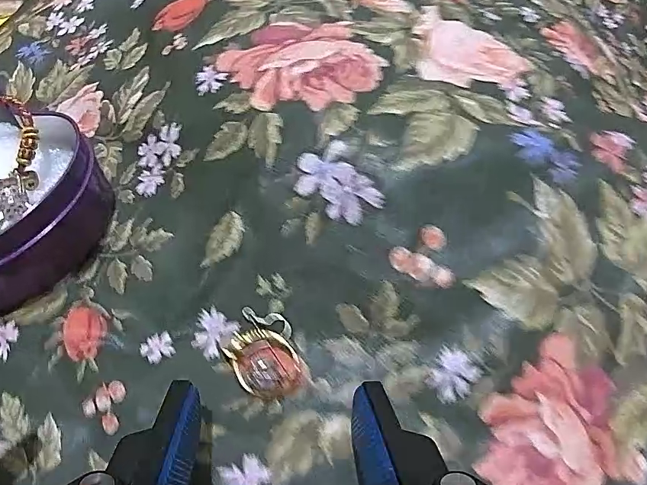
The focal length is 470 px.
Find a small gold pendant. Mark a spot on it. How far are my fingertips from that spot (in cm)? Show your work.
Where the fingertips would meet: at (273, 410), depth ≈ 12.9 cm
Small gold pendant: at (262, 355), depth ≈ 14.1 cm
Ahead = object depth − fingertip depth = 14.1 − 12.9 = 1.2 cm
Right of the fingertips ≈ -0.3 cm
Down from the fingertips ≈ -1.4 cm
Straight-line distance = √(ahead² + right² + down²) = √(1.2² + (-0.3)² + (-1.4)²) = 1.9 cm
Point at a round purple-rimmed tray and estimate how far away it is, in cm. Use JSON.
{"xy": [54, 239], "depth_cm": 14.3}
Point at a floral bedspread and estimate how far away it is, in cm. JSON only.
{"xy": [423, 107], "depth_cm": 14.9}
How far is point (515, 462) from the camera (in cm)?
11.6
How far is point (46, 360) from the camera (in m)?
0.142
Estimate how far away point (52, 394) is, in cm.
13.6
